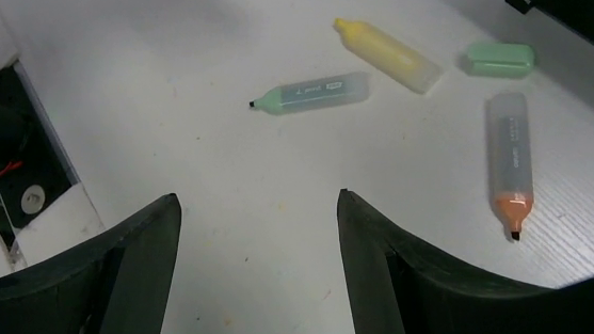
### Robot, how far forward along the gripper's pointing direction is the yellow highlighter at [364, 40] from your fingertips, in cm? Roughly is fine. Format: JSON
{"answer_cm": 21}

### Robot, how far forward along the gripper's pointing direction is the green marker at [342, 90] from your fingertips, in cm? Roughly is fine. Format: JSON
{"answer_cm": 17}

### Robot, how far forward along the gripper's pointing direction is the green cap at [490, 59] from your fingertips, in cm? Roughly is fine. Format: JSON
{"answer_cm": 16}

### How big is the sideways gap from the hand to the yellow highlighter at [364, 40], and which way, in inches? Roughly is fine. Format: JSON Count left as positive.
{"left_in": -3}

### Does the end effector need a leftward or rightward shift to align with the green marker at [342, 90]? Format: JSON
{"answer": "right"}

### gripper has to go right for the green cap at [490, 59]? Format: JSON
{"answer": true}

